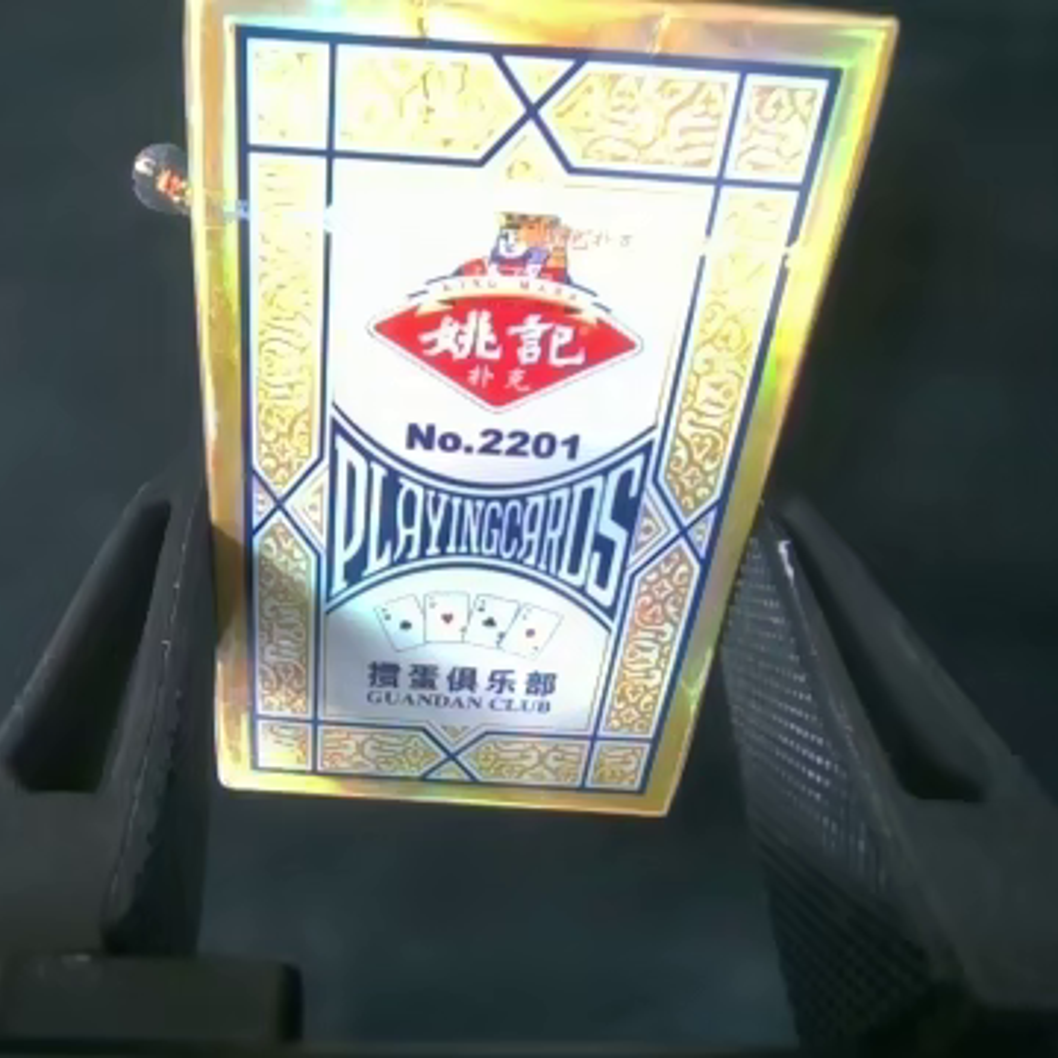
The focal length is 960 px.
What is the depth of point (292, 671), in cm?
13.1
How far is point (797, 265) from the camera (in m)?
0.100
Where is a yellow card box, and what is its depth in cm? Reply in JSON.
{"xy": [521, 189], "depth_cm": 9.7}
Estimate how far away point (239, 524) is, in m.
0.120
